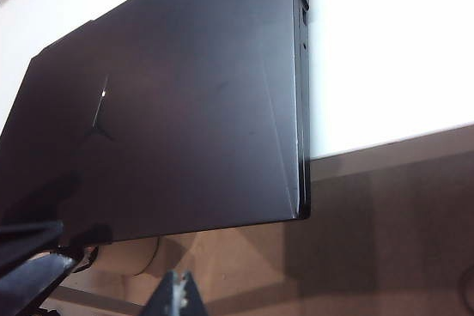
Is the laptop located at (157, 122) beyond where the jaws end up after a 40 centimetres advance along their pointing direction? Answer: No
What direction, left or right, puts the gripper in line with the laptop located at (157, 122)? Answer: left
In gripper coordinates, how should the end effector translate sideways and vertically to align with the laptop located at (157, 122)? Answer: 3.3 centimetres left and 6.1 centimetres down
